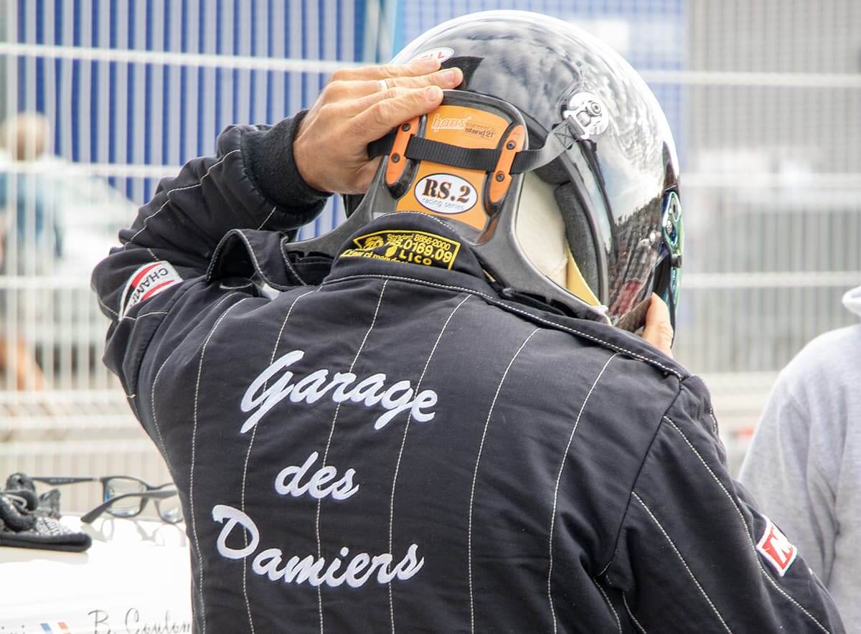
- deeper of the eyeglasses seen at <126, 496> and the black hans strap seen at <481, 154>: eyeglasses
- the orange hans pad seen at <448, 178> camera depth (m): 1.4
- the orange hans pad seen at <448, 178>–the eyeglasses seen at <126, 496> distance (m): 0.6
